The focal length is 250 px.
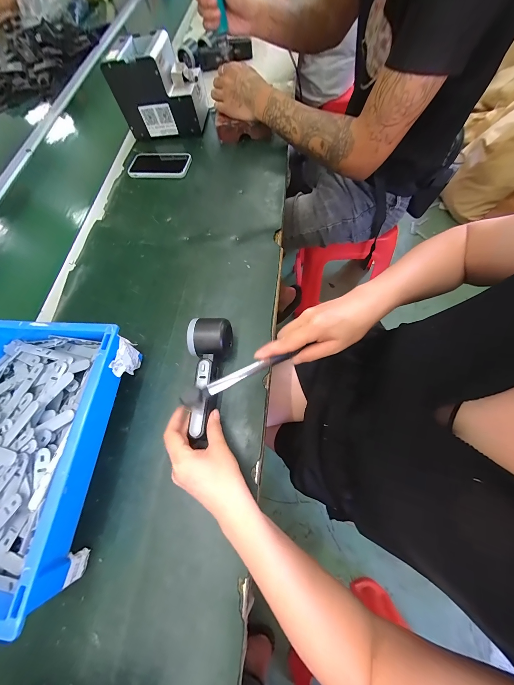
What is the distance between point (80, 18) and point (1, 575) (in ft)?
6.305

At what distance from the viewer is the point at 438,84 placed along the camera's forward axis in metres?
0.389

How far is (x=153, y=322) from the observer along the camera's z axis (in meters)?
0.424

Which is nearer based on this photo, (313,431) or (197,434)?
(197,434)

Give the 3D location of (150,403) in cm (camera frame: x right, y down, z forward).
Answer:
(-15.8, 9.1, 36.9)

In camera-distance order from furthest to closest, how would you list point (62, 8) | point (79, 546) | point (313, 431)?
point (62, 8) → point (313, 431) → point (79, 546)

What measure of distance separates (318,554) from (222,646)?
2.523 ft

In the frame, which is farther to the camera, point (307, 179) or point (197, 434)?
point (307, 179)

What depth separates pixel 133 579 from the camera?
0.963ft

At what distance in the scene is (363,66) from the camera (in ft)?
1.652

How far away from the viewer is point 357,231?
701mm

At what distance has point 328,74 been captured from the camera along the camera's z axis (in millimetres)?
951

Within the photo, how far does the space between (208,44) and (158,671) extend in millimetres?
1252

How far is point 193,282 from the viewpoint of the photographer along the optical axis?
1.467ft

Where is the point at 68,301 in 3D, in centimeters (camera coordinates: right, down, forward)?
(-35.3, -7.7, 46.3)

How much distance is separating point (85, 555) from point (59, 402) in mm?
187

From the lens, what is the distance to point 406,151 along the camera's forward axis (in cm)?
60.6

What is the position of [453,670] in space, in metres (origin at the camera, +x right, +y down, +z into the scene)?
(0.150, 0.251, 0.189)

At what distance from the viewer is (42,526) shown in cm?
24.9

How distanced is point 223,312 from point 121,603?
0.388 metres

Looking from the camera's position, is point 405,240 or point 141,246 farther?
point 405,240

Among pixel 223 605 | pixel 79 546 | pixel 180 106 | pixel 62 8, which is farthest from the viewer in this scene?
pixel 62 8

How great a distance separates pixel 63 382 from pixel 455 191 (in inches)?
65.73
